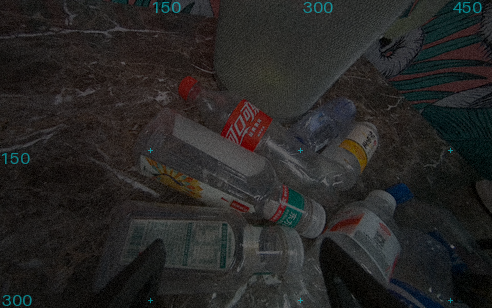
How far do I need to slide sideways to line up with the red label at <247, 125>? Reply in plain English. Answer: To line the gripper up with the red label at <247, 125>, it needs to move 1.0 cm right.
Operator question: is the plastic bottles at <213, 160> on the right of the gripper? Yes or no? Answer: no
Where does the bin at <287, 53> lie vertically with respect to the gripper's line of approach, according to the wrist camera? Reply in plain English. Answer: Viewed through the wrist-mounted camera, the bin at <287, 53> is displaced vertically from the gripper's boresight by 9.0 cm up.
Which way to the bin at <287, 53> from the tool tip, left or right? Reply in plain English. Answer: To reach the bin at <287, 53>, the hand has to go right.
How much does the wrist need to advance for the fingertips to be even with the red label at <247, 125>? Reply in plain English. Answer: For the fingertips to be even with the red label at <247, 125>, the arm must advance 13.5 cm.
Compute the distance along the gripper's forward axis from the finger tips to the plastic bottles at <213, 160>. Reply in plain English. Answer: Depth-wise, along the approach, the plastic bottles at <213, 160> lie in front of the fingers by 8.1 cm.
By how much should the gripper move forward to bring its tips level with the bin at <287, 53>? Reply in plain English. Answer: The fingertips would come level with the bin at <287, 53> after a forward move of 17.5 cm.
